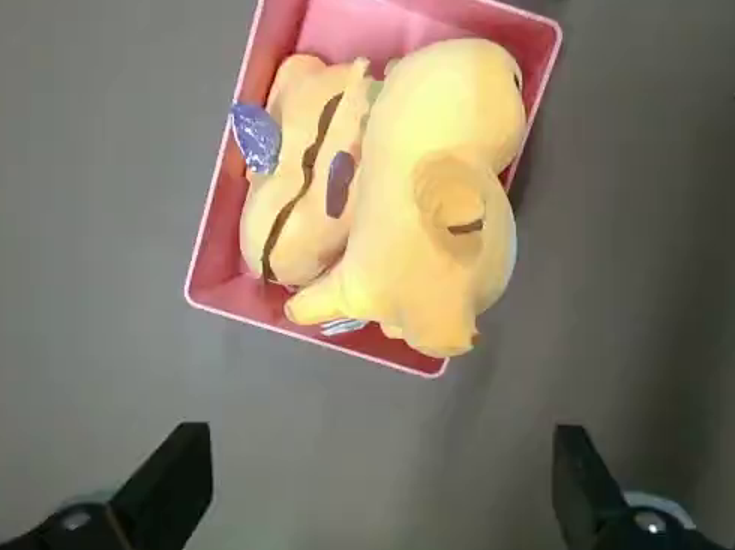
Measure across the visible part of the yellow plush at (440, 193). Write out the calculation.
Real size ≈ 23.0 cm
Opposite edges: (382, 327), (503, 49)
Apparent size = √((503 - 382)² + (327 - 49)²) = 303 px
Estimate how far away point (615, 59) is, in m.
0.571
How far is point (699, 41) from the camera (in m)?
0.568
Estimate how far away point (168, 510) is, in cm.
11.8
